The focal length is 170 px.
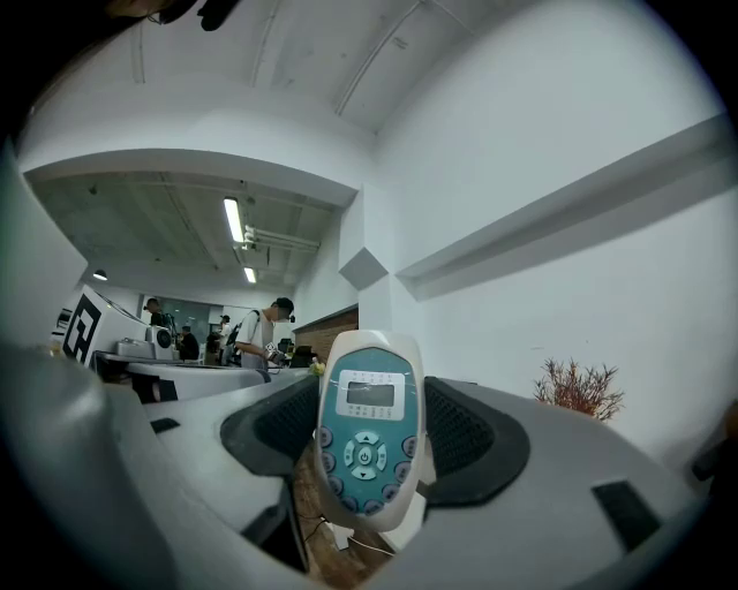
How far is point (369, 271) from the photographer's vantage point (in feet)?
3.50

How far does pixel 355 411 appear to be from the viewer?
7.6cm

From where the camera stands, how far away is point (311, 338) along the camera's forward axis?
329.3 cm

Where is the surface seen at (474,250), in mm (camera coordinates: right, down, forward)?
(475, -200, 720)

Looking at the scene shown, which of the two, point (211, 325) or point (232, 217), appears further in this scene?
point (211, 325)

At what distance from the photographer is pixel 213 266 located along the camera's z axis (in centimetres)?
447.5

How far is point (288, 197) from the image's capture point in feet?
7.27

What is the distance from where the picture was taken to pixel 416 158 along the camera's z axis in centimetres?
90.9

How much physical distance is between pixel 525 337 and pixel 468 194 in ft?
1.96

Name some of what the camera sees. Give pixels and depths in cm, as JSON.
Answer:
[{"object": "remote control", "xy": [369, 428], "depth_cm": 7.3}]

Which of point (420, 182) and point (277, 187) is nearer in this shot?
point (420, 182)

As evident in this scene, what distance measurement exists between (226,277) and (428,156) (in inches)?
251.96

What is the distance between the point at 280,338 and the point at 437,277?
5.41 metres

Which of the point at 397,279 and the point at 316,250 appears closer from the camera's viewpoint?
the point at 397,279

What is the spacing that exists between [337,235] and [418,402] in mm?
2389

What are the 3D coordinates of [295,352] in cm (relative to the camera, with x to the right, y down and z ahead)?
(-128.6, 99.2, 277.8)

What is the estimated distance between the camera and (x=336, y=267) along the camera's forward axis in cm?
209.8

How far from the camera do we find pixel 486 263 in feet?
2.23
